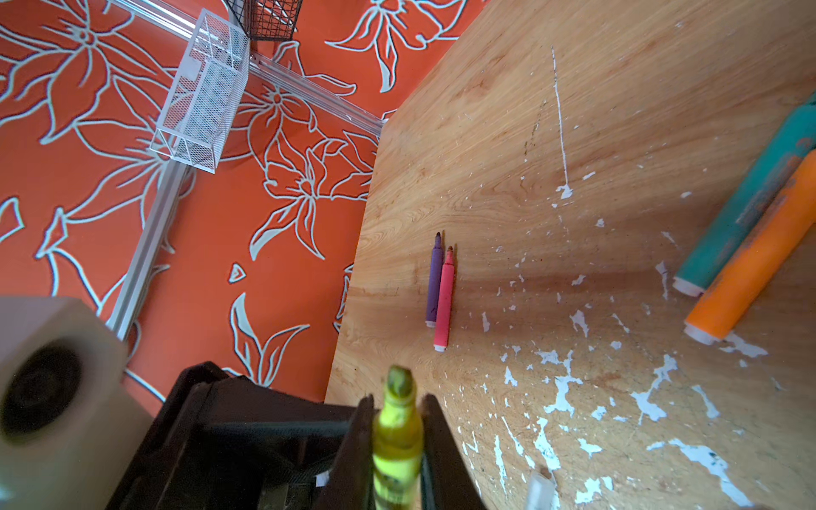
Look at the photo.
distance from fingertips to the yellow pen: 0.9 inches
